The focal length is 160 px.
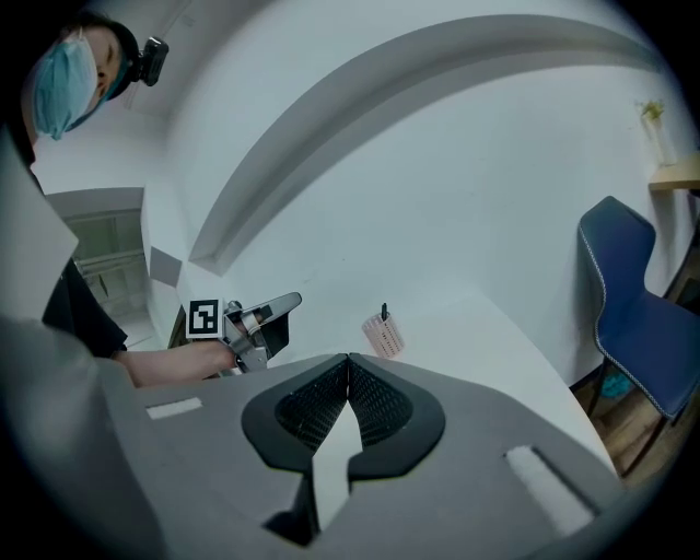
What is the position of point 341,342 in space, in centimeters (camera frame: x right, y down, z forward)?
(-4.2, 26.7, 62.6)

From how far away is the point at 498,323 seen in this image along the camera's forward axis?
0.352 metres

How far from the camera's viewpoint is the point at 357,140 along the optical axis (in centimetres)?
43.6

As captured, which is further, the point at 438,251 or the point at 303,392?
the point at 438,251

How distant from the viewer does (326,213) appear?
0.529m

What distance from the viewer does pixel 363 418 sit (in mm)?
82

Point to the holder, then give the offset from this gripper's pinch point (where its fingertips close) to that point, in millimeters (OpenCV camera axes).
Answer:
(382, 338), offset (82, 106, 291)

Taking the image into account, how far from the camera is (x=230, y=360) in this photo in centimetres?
20.8

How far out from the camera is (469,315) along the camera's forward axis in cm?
40.5

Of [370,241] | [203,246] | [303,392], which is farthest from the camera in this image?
[203,246]

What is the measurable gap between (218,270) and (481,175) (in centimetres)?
128.1

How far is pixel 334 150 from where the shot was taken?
46.7cm

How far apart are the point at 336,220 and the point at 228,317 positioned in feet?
1.369

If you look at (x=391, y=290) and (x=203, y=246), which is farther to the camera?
(x=203, y=246)

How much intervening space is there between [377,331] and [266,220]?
606mm

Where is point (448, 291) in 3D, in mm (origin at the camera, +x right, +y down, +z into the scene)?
(284, 47, 446)

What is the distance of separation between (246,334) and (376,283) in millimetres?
389

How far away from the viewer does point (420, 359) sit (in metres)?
0.387
